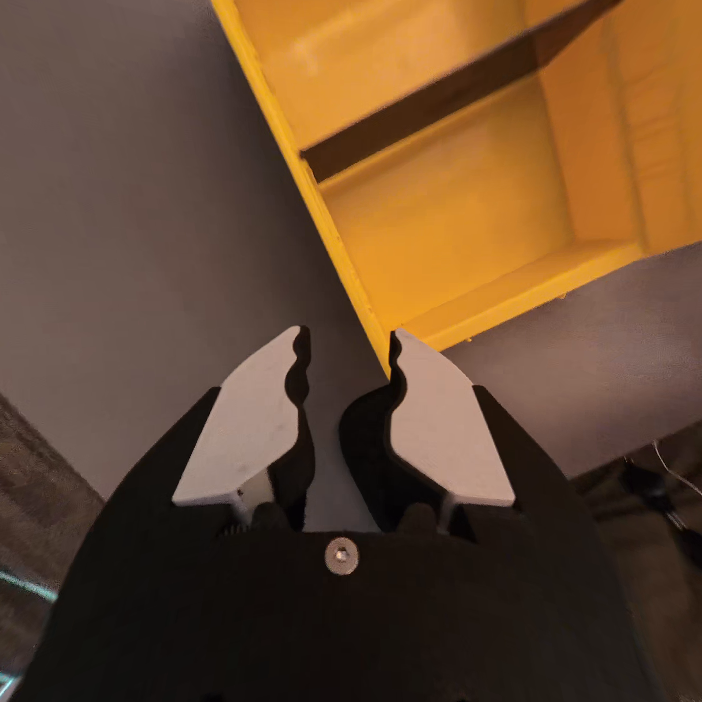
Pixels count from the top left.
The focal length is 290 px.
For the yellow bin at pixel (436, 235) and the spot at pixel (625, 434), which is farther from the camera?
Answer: The spot at pixel (625, 434)
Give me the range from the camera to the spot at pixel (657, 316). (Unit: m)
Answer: 0.278 m
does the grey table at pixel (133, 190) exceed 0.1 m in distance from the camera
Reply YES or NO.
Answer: YES
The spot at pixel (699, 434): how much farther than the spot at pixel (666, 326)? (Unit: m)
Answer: 0.094 m
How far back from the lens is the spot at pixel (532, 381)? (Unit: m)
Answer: 0.289 m
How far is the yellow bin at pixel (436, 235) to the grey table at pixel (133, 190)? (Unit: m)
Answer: 0.240 m
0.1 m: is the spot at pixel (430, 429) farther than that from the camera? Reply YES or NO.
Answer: NO
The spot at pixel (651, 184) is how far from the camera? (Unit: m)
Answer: 0.188 m
